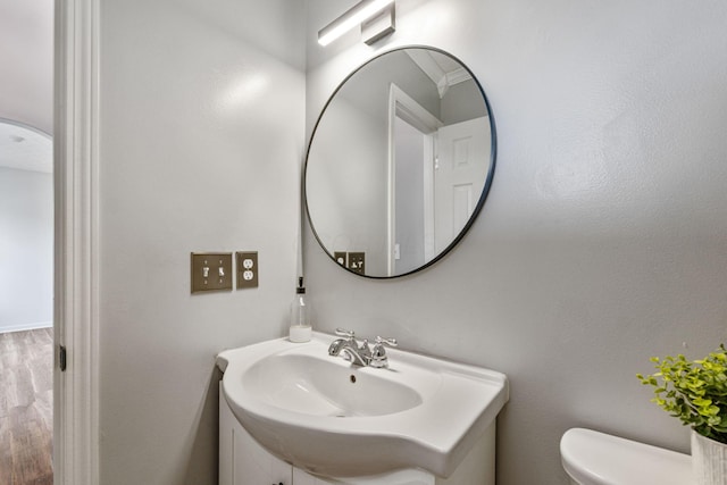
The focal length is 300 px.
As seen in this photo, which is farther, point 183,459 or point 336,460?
point 183,459

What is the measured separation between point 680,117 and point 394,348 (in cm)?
88

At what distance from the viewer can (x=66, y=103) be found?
74 centimetres

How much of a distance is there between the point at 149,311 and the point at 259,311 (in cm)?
35

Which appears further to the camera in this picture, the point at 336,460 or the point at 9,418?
the point at 9,418

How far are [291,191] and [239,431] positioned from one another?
84cm

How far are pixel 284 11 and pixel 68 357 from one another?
4.52 feet

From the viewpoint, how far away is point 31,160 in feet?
13.4

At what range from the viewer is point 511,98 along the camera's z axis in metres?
0.79

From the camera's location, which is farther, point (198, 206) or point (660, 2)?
point (198, 206)

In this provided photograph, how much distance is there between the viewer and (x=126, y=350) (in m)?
0.83

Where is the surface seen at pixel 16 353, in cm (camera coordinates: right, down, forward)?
(-392, 126, 342)

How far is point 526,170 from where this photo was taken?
30.2 inches

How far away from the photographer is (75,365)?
0.75 meters

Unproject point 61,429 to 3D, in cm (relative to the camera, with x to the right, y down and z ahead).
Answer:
(-76, 47, 76)

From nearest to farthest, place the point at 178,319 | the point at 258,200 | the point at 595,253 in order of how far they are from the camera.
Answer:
the point at 595,253 < the point at 178,319 < the point at 258,200

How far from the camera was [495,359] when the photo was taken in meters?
0.80

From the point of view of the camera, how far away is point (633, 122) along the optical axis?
0.64m

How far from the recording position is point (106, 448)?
79 centimetres

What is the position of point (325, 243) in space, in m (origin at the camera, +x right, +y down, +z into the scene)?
(-0.15, 0.00, 1.19)

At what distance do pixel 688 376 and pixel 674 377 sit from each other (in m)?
0.02

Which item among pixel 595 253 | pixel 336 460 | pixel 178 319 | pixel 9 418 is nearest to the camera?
pixel 336 460

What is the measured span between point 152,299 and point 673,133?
131cm
